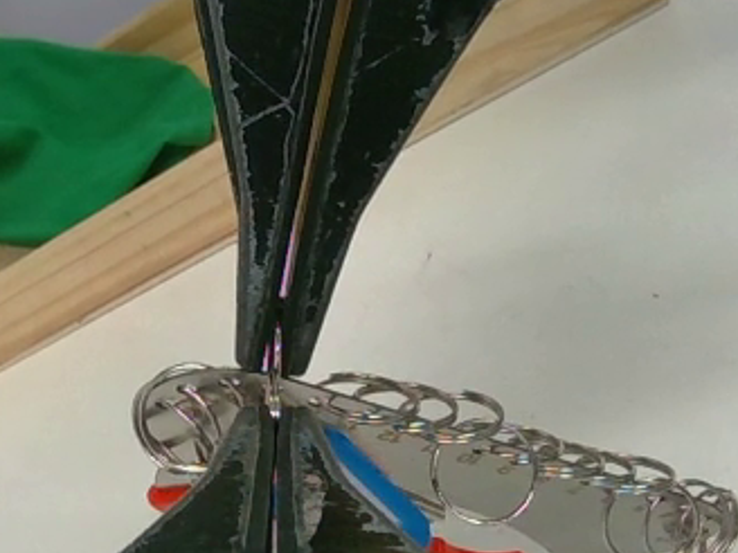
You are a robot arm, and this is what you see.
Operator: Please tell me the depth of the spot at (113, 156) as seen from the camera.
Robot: 574 mm
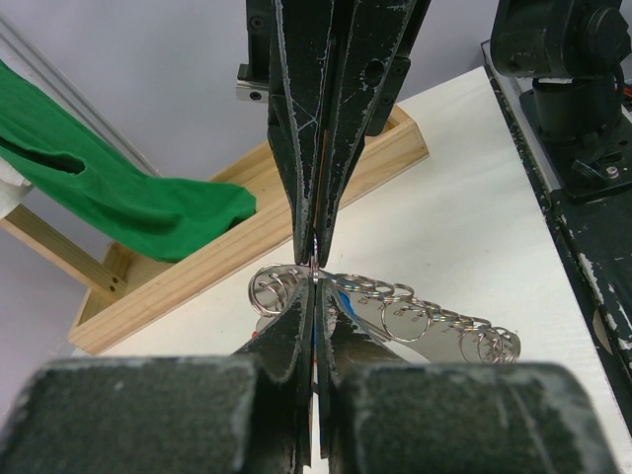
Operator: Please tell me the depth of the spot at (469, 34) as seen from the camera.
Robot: 613 mm
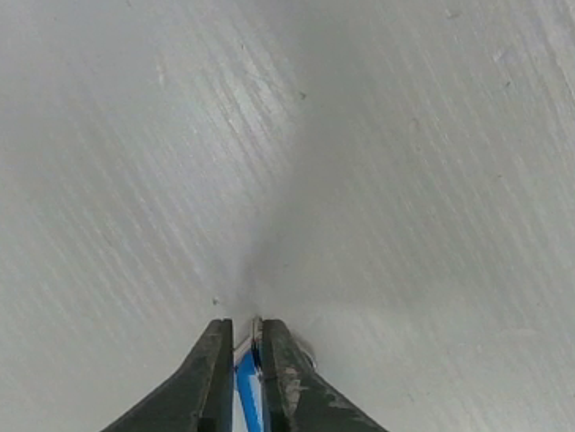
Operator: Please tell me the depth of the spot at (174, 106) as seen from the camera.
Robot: 142 mm
